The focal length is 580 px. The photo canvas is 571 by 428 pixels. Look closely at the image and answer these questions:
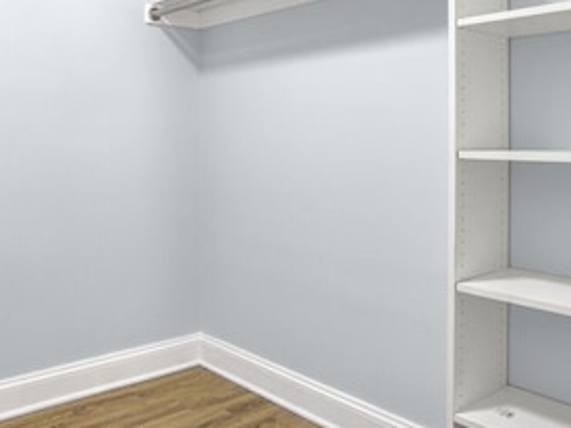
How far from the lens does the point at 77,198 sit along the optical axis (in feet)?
8.73

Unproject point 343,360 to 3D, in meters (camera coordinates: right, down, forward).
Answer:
(0.22, 0.60, 2.58)

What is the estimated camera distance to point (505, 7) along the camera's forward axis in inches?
74.8

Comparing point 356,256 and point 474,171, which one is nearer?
point 474,171

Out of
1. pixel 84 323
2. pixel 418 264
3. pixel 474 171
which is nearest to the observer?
pixel 474 171

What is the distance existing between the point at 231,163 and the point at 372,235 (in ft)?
2.96

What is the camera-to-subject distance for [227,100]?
116 inches

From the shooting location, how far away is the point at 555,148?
1.87m

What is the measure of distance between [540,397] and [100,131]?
205 cm

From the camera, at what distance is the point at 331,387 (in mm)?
2637

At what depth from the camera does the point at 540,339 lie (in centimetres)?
199

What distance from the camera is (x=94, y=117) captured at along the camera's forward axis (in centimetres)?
268

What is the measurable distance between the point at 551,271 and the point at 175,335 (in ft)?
6.23

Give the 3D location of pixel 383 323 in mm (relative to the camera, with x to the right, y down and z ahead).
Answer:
(364, 414, 2429)

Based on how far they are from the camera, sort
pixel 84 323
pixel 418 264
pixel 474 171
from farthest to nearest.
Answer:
pixel 84 323 > pixel 418 264 > pixel 474 171

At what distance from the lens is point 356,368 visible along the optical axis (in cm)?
254

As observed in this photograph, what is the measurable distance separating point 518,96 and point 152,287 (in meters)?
1.94

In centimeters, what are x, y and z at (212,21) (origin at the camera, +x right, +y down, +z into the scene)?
(-39, -102, 294)

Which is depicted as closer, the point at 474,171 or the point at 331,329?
the point at 474,171

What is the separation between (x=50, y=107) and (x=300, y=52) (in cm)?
117

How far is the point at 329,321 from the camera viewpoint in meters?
2.62

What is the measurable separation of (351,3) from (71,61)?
1.30 m

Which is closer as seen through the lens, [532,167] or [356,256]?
[532,167]
